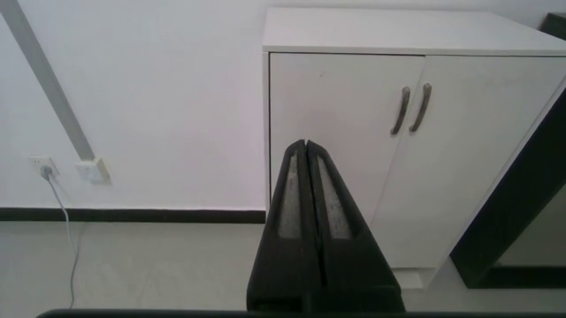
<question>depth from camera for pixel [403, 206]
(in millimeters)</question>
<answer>roughly 640 millimeters</answer>
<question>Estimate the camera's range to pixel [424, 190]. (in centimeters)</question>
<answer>roughly 61.1 centimeters</answer>
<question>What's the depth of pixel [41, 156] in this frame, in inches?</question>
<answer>roughly 34.9 inches</answer>
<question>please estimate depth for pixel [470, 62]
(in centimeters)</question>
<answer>roughly 43.8 centimeters</answer>
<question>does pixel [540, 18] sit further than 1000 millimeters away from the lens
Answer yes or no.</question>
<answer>no</answer>
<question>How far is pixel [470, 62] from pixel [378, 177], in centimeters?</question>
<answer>roughly 24.6 centimeters</answer>
